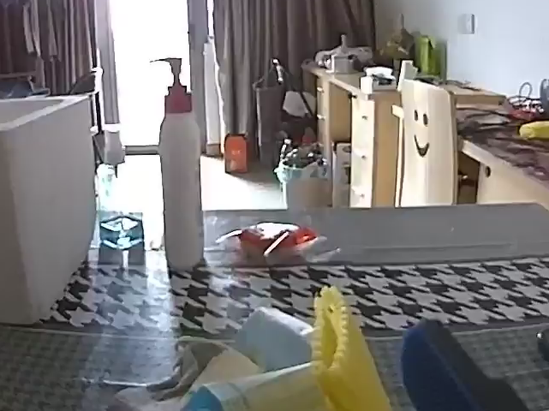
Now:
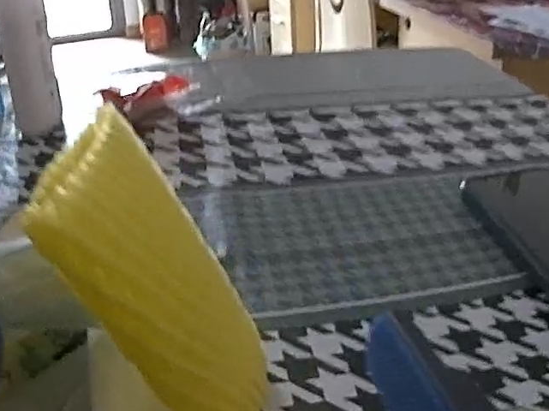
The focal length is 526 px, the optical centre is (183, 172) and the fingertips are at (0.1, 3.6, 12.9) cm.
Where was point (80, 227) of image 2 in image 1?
[347, 376]
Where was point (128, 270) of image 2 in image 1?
[366, 404]
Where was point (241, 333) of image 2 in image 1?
out of view
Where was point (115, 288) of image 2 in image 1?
out of view
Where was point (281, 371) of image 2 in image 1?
out of view
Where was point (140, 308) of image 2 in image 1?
out of view
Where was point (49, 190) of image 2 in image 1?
[330, 354]
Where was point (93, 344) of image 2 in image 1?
out of view
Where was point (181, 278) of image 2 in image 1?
[378, 408]
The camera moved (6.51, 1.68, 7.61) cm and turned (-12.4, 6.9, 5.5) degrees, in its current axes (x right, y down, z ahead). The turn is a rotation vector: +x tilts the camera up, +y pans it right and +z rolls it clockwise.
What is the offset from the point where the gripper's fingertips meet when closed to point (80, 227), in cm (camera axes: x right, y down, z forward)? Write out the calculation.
In image 1: (347, 376)
Lens distortion: too large to triangulate
Estimated depth ≈ 11.9 cm
Right of the camera = (x - centre x) × depth / focal length = (80 - 183) × 11.9 / 526 = -2.3 cm
Down from the camera = (y - centre y) × depth / focal length = (227 - 172) × 11.9 / 526 = 1.2 cm
From the fingertips = (right, down, depth) - fingertips = (-2.3, 1.2, 11.9) - (0.1, 3.6, 12.9) = (-2.4, -2.4, -1.0) cm
Between the fingers? no
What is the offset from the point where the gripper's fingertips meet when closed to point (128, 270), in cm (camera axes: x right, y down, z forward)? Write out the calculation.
In image 1: (366, 404)
Lens distortion: too large to triangulate
Estimated depth ≈ 12.9 cm
Right of the camera = (x - centre x) × depth / focal length = (128 - 183) × 12.9 / 526 = -1.3 cm
Down from the camera = (y - centre y) × depth / focal length = (270 - 172) × 12.9 / 526 = 2.4 cm
From the fingertips = (right, down, depth) - fingertips = (-1.3, 2.4, 12.9) - (0.1, 3.6, 12.9) = (-1.4, -1.2, 0.0) cm
Between the fingers? maybe
